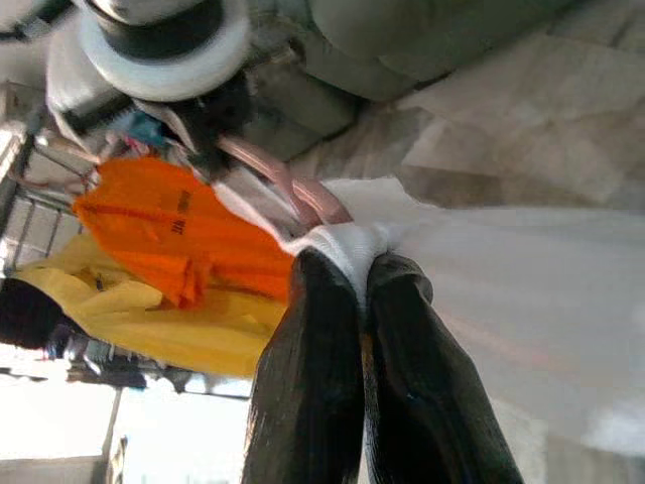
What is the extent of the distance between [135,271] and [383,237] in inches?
25.93

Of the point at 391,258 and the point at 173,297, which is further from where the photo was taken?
the point at 173,297

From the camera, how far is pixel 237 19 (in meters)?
0.159

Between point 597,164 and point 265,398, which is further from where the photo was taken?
point 597,164

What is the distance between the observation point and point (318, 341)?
63mm

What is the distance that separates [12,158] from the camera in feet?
2.270

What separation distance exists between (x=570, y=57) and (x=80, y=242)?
1075 millimetres

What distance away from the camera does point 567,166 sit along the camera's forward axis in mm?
831

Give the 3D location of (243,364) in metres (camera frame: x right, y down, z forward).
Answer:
(-0.146, 0.220, 0.721)

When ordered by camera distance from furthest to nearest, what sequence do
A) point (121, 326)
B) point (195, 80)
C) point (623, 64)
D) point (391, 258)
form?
point (623, 64) > point (121, 326) > point (195, 80) > point (391, 258)

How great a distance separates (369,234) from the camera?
0.290 feet

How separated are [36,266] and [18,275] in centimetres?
3.3

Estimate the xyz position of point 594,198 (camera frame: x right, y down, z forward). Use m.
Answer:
(0.530, -0.084, 0.797)

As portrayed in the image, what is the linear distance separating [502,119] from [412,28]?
29.2cm

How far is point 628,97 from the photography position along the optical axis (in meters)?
0.789

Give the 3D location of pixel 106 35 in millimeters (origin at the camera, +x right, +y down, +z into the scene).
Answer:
(-84, -78, 154)

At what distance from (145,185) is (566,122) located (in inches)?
34.94

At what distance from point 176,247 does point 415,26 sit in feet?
2.276

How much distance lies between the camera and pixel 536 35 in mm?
928

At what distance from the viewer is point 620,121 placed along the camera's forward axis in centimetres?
79.2

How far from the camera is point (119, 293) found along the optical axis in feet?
2.144

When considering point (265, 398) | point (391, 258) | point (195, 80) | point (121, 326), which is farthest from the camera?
point (121, 326)

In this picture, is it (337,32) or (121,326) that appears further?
(337,32)
